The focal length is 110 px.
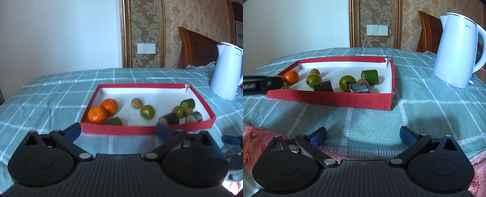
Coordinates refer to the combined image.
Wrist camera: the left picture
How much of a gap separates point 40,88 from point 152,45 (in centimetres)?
86.4

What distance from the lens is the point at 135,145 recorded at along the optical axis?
7.90 inches

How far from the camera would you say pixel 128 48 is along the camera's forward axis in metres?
0.803

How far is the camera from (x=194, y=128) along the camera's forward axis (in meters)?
0.201

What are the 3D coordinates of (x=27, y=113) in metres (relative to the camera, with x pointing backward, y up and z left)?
(-0.285, -0.058, 0.304)

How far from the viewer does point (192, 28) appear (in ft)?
3.060

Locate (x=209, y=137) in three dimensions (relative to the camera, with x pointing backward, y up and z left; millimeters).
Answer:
(-67, -35, -77)

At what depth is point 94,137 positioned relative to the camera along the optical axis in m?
0.220

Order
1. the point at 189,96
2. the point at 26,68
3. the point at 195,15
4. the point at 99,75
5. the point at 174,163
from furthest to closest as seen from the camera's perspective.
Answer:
the point at 195,15 > the point at 26,68 > the point at 99,75 > the point at 189,96 > the point at 174,163

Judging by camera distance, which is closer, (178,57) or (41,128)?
(41,128)

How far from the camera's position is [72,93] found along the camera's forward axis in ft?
1.297

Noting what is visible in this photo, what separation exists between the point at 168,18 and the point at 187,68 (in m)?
0.524

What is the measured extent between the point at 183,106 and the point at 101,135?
22.5cm

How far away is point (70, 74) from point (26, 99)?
0.299 meters

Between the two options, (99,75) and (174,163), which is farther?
(99,75)

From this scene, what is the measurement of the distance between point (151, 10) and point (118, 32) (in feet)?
1.152

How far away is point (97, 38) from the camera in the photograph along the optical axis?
79.1 cm

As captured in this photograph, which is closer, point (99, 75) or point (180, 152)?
point (180, 152)

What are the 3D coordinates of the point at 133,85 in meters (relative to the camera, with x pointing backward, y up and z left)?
(-0.365, 0.035, -0.050)

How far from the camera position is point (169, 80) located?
475mm

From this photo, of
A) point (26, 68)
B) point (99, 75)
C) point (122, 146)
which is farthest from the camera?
point (26, 68)

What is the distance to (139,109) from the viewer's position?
0.975 ft

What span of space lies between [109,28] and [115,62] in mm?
299
